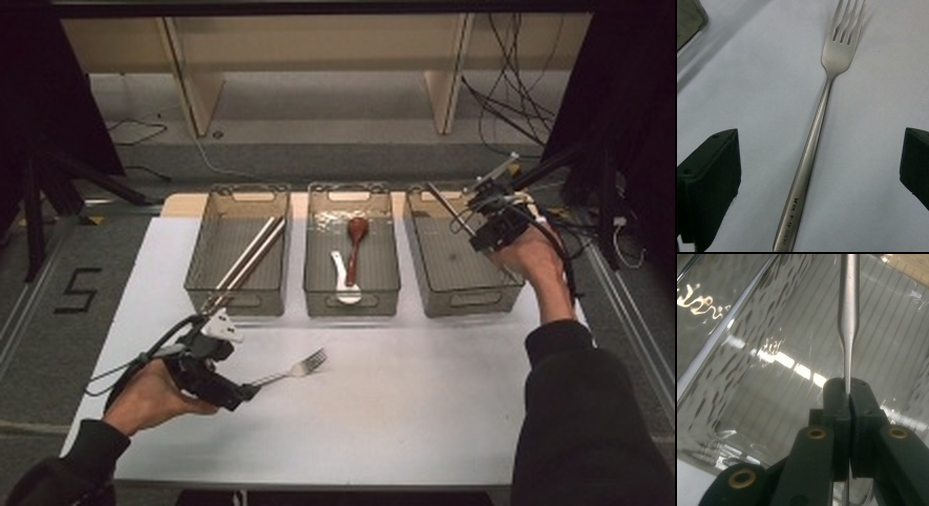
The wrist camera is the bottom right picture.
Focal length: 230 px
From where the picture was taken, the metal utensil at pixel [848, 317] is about 0.100 meters away.
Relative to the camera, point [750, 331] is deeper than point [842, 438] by 0.098 meters.
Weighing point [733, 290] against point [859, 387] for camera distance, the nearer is point [859, 387].
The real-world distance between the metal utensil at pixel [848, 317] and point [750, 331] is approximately 0.095 meters.
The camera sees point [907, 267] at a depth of 0.236 meters.
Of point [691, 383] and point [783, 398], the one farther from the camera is point [783, 398].
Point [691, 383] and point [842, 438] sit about 0.098 meters from each other.
